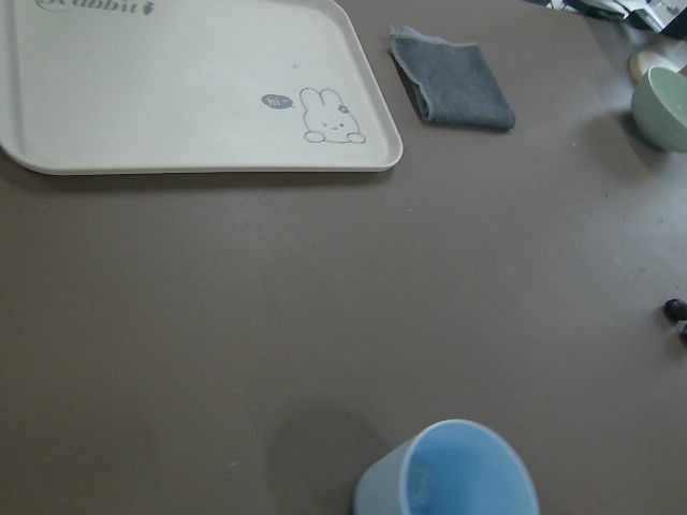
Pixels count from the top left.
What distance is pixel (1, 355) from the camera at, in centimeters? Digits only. 26.4
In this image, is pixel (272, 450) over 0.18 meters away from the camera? yep
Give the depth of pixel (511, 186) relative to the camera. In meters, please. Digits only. 0.505
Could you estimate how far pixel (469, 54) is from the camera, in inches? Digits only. 22.6
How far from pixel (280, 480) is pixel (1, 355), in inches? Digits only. 6.5
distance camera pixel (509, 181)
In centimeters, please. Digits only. 50.7
